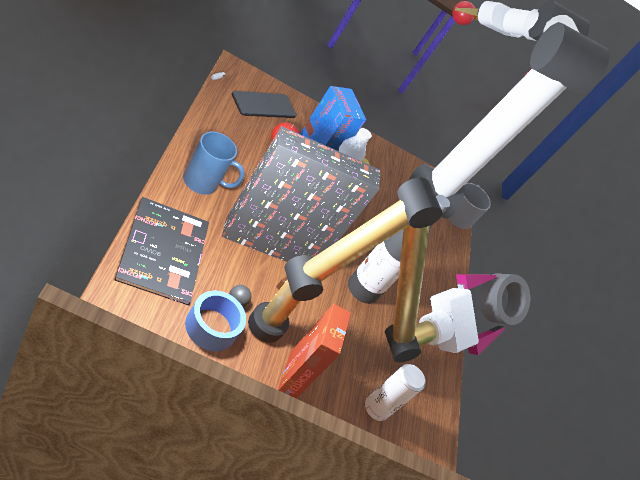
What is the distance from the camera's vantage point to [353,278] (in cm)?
152.6

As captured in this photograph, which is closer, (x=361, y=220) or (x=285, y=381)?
(x=285, y=381)

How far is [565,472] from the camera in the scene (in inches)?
94.16

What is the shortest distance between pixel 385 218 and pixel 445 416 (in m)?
0.498

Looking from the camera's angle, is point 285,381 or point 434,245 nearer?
point 285,381

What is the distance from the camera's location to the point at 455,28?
157.84 inches

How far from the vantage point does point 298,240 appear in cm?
145.0

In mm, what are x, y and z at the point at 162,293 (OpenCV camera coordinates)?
(-281, 95, 1305)

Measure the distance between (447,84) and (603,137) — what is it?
42.04 inches

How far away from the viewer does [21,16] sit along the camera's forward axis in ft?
8.175

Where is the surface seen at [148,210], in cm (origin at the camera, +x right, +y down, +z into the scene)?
(-32.8, -5.6, 139.9)

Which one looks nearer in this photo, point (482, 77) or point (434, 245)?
point (434, 245)

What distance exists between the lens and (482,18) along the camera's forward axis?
5.545ft

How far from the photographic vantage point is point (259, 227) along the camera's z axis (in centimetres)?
143.1

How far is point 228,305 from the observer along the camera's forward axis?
4.342 ft

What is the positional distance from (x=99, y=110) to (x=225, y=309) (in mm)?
1318

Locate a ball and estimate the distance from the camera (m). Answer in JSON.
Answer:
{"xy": [463, 16], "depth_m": 1.793}

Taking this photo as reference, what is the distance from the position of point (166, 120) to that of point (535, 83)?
5.042 feet
